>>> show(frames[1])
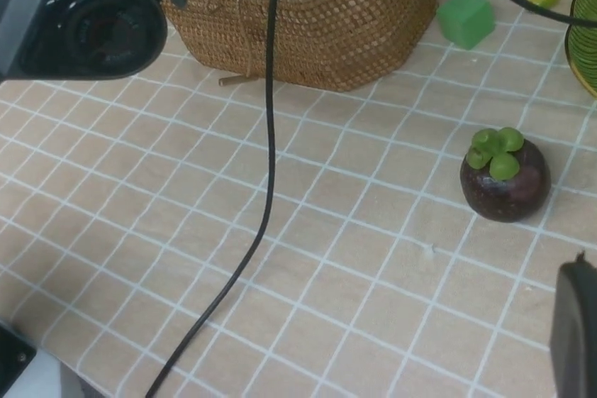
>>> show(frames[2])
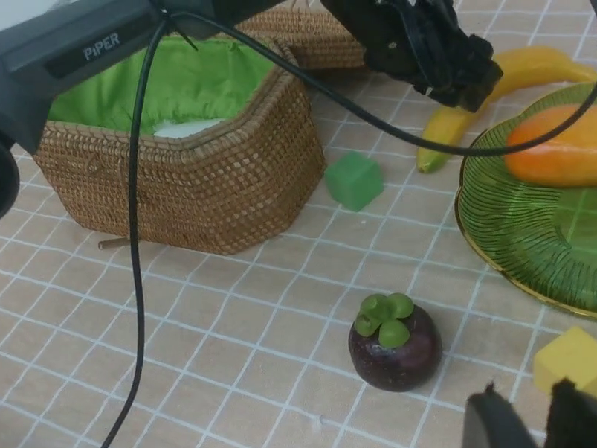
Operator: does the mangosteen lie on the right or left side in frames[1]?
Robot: Right.
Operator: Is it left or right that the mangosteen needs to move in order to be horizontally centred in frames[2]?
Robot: Left.
